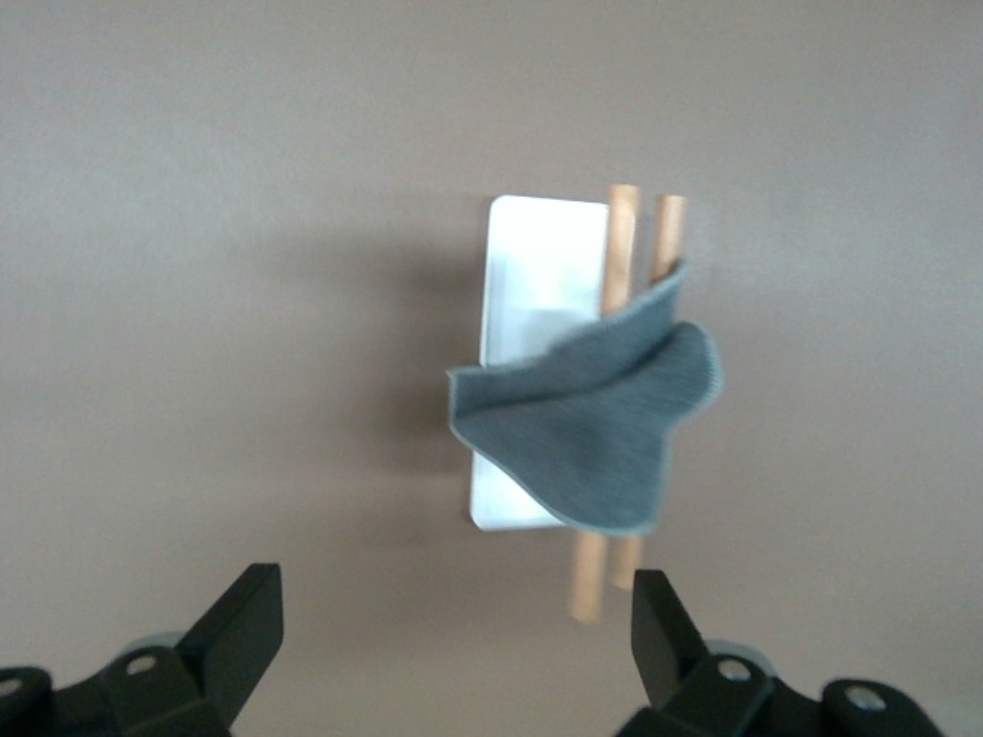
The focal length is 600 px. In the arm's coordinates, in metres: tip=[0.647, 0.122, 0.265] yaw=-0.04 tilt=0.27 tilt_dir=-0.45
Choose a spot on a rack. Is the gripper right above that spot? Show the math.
Rack: pixel (530, 267)
Going straight down, the gripper lands at: (390, 396)
Gap right in the image ≈ 0.100 m
Gap up in the image ≈ 0.086 m
Image right, in the arm's axes = (cos(yaw), sin(yaw)) = (cos(-0.04), sin(-0.04)) = (0.999, -0.040)
Image up, in the arm's axes = (-sin(yaw), cos(yaw)) = (0.040, 0.999)
Move = gap right × image right + gap up × image up = 0.100 × (0.999, -0.040) + 0.086 × (0.040, 0.999) = (0.103, 0.082) m
Target = tip + move = (0.647, 0.122) + (0.103, 0.082) = (0.750, 0.204) m
Length of the move = √(0.103² + 0.082²) = 0.132 m
Lined up (within 0.02 m)? 0.132 ≥ 0.02, so no
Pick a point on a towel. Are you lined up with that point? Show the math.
Towel: pixel (601, 424)
Going straight down, the gripper lands at: (390, 396)
Gap right in the image ≈ 0.100 m
Gap up in the image ≈ 0.006 m (as if seen from straight overhead; perspective puts the point's pixel below the landing spot)
Image right, in the arm's axes = (cos(yaw), sin(yaw)) = (cos(-0.04), sin(-0.04)) = (0.999, -0.040)
Image up, in the arm's axes = (-sin(yaw), cos(yaw)) = (0.040, 0.999)
Move = gap right × image right + gap up × image up = 0.100 × (0.999, -0.040) + 0.006 × (0.040, 0.999) = (0.100, 0.002) m
Target = tip + move = (0.647, 0.122) + (0.100, 0.002) = (0.747, 0.124) m
Length of the move = √(0.100² + 0.002²) = 0.100 m
Lined up (within 0.02 m)? 0.100 ≥ 0.02, so no
